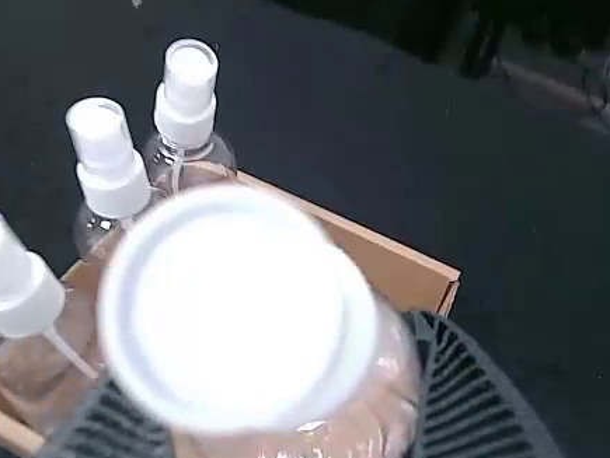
The bottle @ (272, 447) — depth? Round it.
Its depth is about 10 centimetres.
how far away is the point at (20, 3) from the camera in this shot
Round it.
Roughly 44 centimetres.
Tell which is farther away: the point at (526, 191) or the point at (58, 397).
I'd go with the point at (526, 191).
